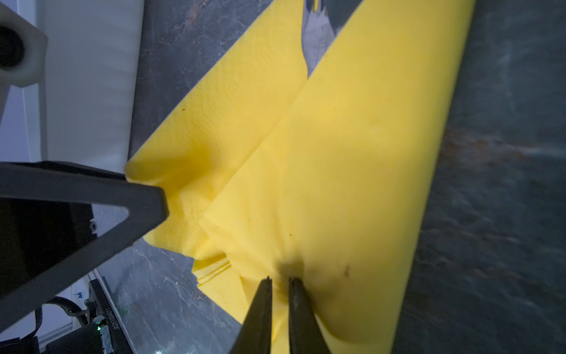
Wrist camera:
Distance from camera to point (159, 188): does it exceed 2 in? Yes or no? Yes.
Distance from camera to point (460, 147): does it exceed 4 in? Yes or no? No.
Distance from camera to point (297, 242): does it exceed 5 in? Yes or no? No.
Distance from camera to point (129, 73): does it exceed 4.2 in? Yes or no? Yes.
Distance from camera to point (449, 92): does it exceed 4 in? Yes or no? No.
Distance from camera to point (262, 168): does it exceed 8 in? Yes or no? No.
